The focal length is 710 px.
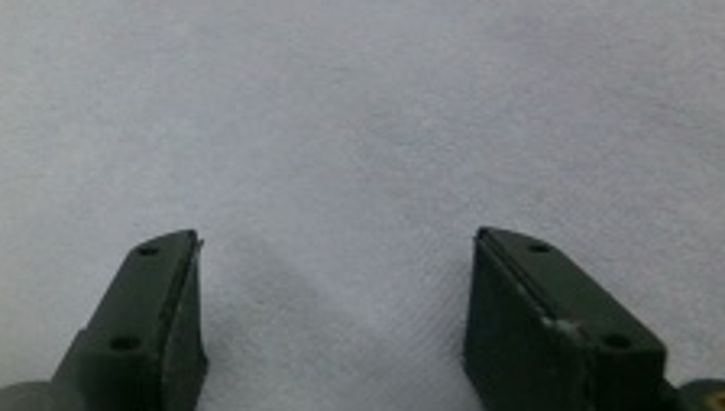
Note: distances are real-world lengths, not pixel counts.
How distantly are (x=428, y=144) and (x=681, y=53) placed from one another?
0.189 feet

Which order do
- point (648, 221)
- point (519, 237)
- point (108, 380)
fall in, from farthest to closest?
1. point (648, 221)
2. point (519, 237)
3. point (108, 380)

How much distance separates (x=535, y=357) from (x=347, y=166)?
78 mm

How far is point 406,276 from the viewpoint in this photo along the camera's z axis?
0.423ft

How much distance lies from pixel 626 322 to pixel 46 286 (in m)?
0.116

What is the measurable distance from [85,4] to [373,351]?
0.128 meters

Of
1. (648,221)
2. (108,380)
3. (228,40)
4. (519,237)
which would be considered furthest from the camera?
(228,40)

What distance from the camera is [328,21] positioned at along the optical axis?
0.573 feet

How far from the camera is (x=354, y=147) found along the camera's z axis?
15.7 cm

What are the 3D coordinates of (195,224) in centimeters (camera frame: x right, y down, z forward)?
(-3.6, 0.4, 15.0)

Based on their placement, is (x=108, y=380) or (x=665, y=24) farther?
(x=665, y=24)

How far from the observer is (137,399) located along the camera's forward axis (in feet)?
0.236

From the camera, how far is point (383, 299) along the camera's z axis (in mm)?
126

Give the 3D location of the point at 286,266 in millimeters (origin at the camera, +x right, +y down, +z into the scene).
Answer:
(-16, 13, 145)

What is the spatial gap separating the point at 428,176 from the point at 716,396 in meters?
0.084

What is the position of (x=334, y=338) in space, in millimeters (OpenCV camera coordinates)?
(-5, 25, 130)

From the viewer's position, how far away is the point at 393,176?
0.153 m

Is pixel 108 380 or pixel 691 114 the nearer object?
pixel 108 380

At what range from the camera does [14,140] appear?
16.6cm

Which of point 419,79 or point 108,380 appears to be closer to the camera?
point 108,380

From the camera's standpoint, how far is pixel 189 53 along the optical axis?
17.3cm

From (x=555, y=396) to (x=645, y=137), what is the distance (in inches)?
3.49

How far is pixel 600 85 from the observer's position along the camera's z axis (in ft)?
0.525
